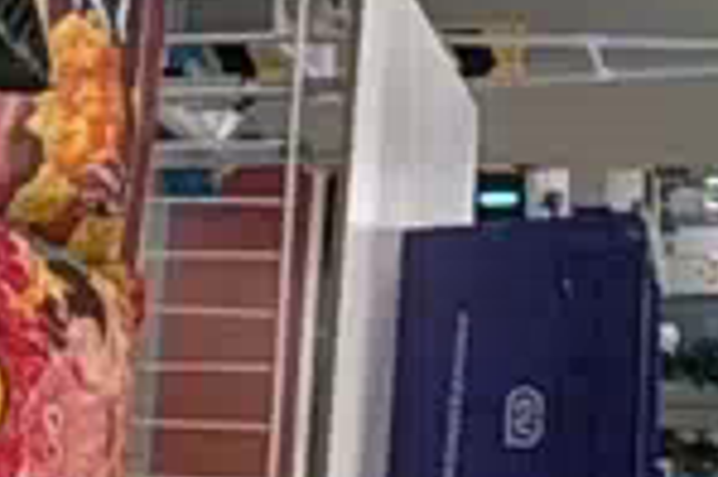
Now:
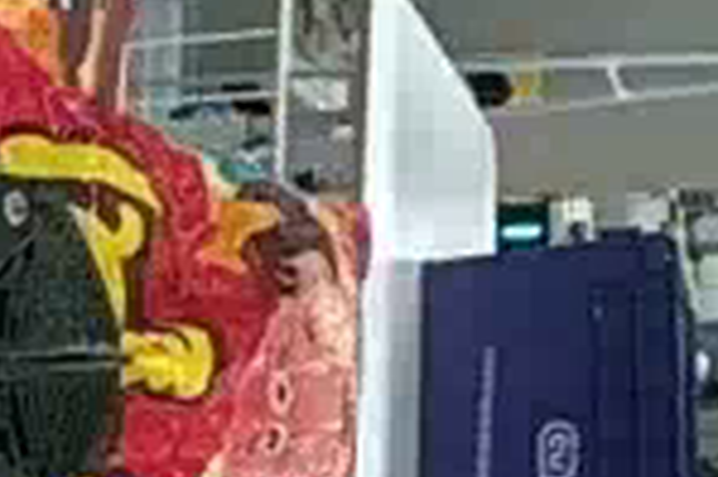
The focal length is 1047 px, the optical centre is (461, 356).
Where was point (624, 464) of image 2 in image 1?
[584, 432]
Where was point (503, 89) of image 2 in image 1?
[488, 60]
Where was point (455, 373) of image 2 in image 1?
[430, 338]
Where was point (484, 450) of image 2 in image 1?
[454, 413]
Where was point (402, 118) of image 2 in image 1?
[389, 90]
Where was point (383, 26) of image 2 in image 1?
[375, 1]
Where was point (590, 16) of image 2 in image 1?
out of view
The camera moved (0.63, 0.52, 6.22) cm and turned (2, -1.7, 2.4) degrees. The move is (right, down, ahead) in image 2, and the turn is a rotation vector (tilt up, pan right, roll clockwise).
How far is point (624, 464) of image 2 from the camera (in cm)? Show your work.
Match in image 1: (584, 432)
Lens distortion: small
Without the rotation = (584, 432) rotated by (-2, 1.7, -2.4) degrees = (620, 463)
Parallax in x = 620 - 624 = -4 px, too small to triangulate
Estimated depth ≈ 117.4 cm
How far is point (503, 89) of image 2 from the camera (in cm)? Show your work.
Match in image 1: (488, 60)
Lens distortion: small
Without the rotation = (488, 60) rotated by (-2, 1.7, -2.4) degrees = (507, 97)
Parallax in y = 97 - 89 = 8 px, too small to triangulate
Estimated depth ≈ 222.5 cm
